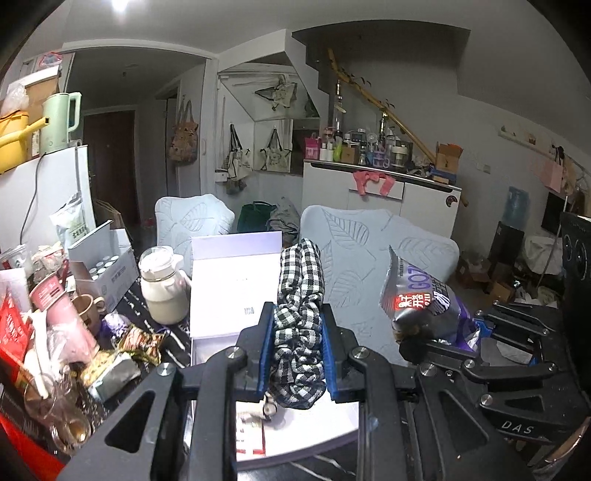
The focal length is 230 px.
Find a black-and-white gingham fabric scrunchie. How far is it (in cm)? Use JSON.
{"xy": [296, 384], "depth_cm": 9.1}
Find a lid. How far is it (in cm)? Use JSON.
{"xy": [157, 266], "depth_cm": 38.0}
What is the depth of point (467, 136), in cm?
161.8
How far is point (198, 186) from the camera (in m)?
1.915
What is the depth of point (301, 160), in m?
2.520
